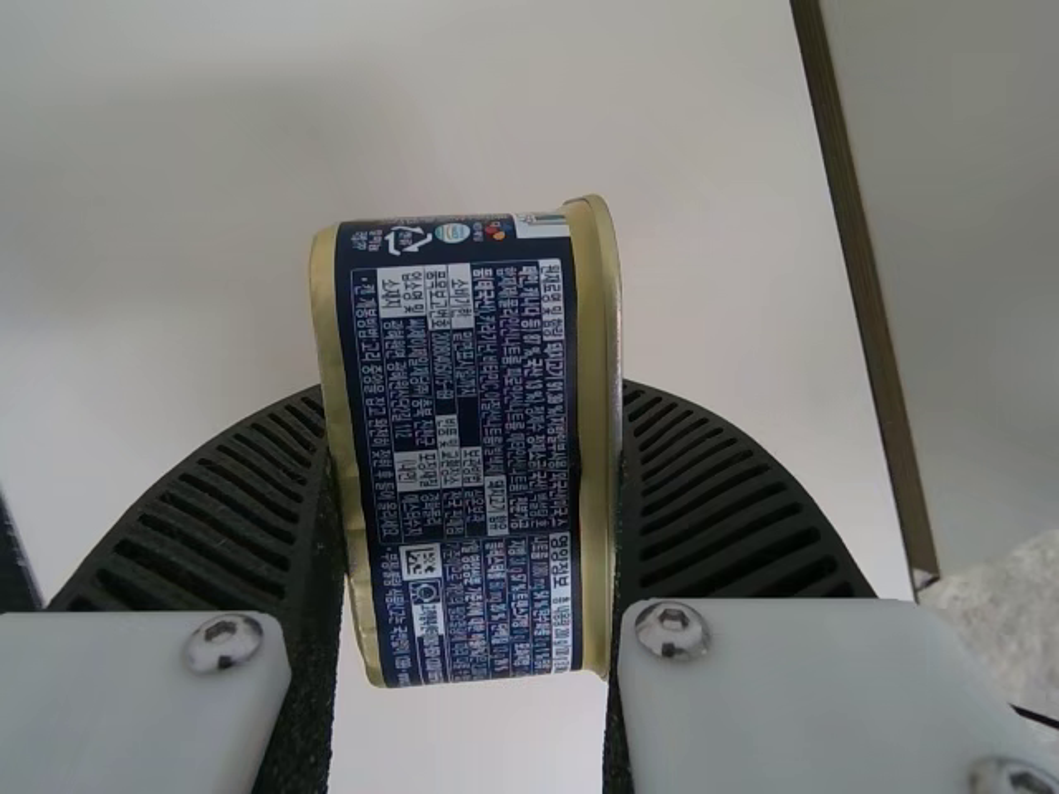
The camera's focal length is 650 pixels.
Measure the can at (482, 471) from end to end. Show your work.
Physical size ≈ 7.7 cm
Endpoints: (458, 216), (502, 677)
Size in the image = sqrt((502 - 458)^2 + (677 - 216)^2) = 463 px
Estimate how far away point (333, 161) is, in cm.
21.6
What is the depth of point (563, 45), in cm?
23.5
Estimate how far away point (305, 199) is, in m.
0.215
